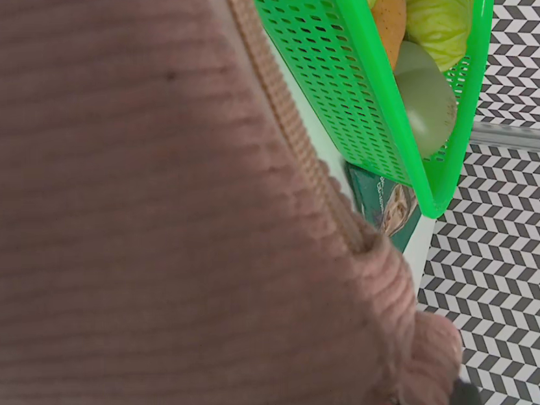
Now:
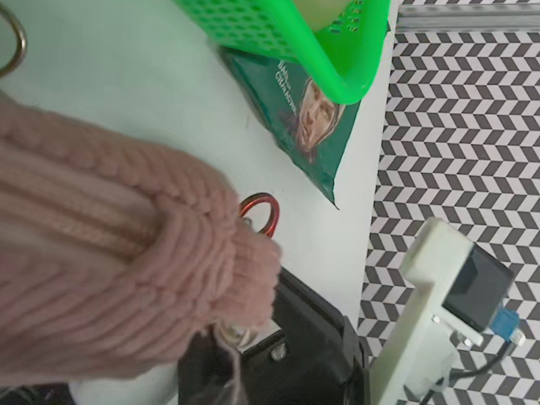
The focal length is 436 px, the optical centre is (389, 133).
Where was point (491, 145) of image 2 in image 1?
[525, 251]
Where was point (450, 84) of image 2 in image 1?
[496, 192]
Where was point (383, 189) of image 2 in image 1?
[422, 280]
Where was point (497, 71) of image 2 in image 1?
[539, 186]
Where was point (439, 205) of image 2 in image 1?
[472, 304]
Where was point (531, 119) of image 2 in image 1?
out of view
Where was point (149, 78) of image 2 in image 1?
hidden
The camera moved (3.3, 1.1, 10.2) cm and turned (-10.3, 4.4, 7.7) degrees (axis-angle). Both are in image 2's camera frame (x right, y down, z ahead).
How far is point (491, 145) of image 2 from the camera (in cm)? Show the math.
Match in image 1: (525, 251)
Lens distortion: small, but non-square pixels can throw off triangulation
Estimated depth ≈ 75.4 cm
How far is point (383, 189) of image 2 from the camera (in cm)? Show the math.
Match in image 1: (422, 280)
Lens distortion: small, but non-square pixels can throw off triangulation
Estimated depth ≈ 79.0 cm
